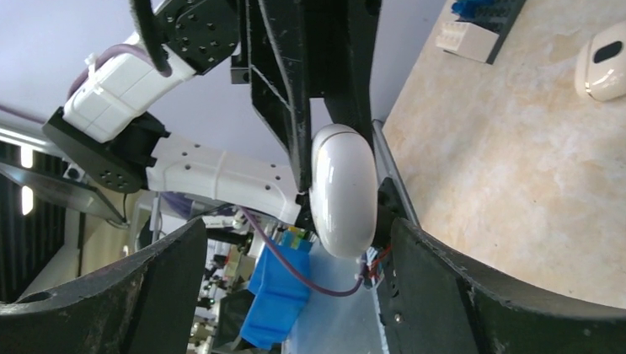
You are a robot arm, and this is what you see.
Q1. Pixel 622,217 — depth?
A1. Seen from the camera, pixel 622,217 lies at a depth of 9.1 inches.

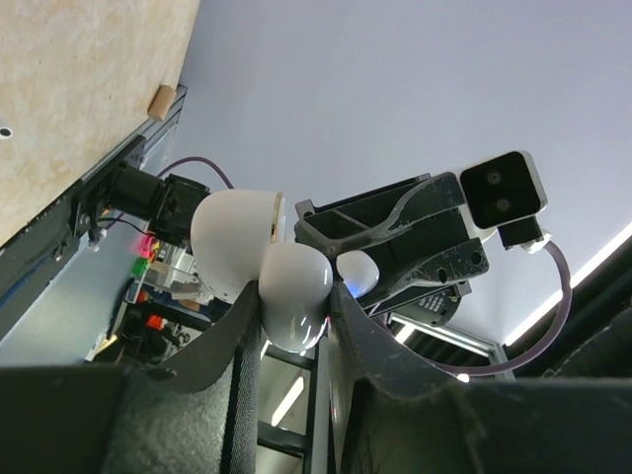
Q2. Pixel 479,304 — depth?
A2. Seen from the camera, pixel 479,304 lies at a depth of 41.7 inches.

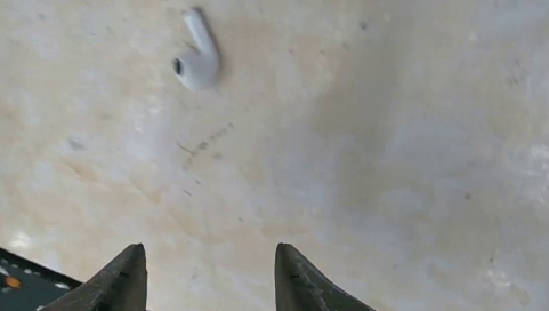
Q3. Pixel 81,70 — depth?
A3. Seen from the camera, pixel 81,70 lies at a depth of 8.7 inches.

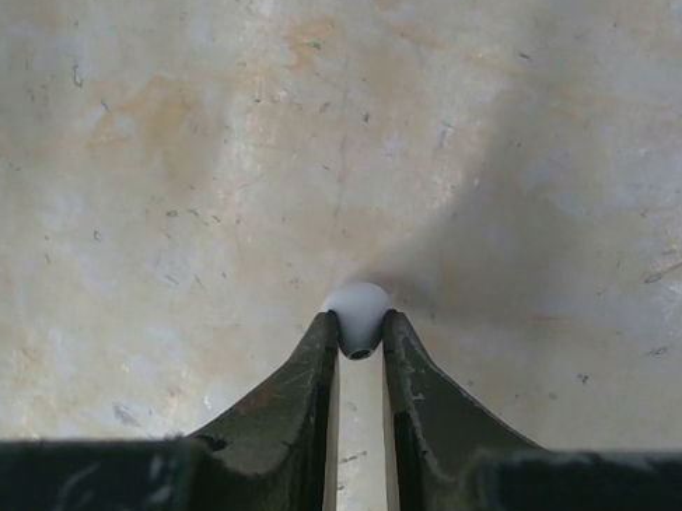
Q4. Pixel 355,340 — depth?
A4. Seen from the camera, pixel 355,340 lies at a depth of 5.9 inches.

